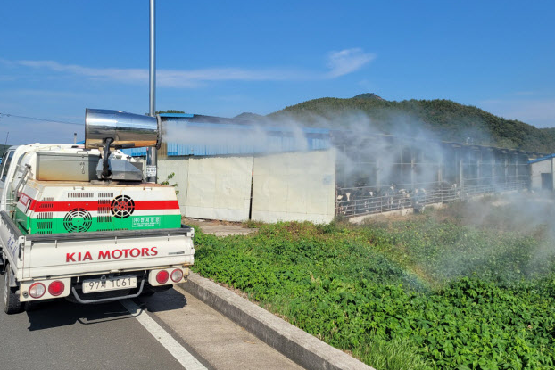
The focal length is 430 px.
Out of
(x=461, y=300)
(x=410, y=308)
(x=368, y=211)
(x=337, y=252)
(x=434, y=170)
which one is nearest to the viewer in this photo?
(x=410, y=308)

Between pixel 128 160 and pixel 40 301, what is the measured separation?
276cm

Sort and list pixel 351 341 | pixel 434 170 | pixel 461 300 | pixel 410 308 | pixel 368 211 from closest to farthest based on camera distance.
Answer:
pixel 351 341, pixel 410 308, pixel 461 300, pixel 368 211, pixel 434 170

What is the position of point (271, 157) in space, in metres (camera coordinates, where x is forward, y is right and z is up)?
(15.43, -0.21, 0.99)

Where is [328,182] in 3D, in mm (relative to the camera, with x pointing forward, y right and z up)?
(14147, 1676, 85)

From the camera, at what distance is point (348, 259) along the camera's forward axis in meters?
9.12

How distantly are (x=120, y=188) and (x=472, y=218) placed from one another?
16197 mm

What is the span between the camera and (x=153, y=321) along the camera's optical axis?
217 inches

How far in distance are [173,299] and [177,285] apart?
0.78m

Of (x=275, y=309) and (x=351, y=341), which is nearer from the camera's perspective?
(x=351, y=341)

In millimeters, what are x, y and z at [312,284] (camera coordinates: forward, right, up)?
(6410, 524, -1491)

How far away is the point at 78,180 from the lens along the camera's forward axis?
21.6 feet

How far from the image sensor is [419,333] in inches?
173

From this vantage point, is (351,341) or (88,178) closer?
(351,341)

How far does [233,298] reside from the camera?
19.3 ft

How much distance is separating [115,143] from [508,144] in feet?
104

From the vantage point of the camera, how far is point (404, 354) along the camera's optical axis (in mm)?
3884

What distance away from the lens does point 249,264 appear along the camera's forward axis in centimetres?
751

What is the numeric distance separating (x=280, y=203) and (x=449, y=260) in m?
6.52

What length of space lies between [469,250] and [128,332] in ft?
29.2

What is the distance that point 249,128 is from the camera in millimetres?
17855

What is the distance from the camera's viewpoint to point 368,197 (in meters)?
18.5

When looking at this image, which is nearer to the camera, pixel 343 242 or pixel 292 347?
pixel 292 347
